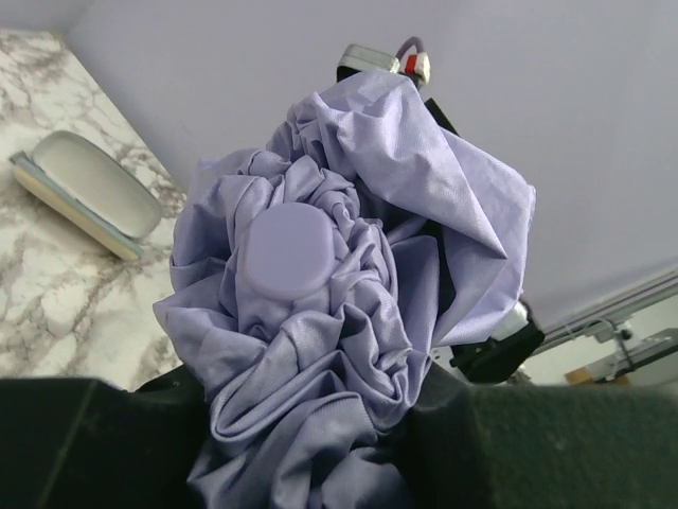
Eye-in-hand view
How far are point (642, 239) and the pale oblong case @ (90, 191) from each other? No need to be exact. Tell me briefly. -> About 989 millimeters.
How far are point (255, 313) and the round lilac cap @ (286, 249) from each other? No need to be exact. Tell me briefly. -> About 14 millimeters.
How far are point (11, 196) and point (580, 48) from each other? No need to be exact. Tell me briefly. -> About 880 millimeters.
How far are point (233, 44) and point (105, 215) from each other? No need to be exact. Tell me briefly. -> About 388 millimeters.
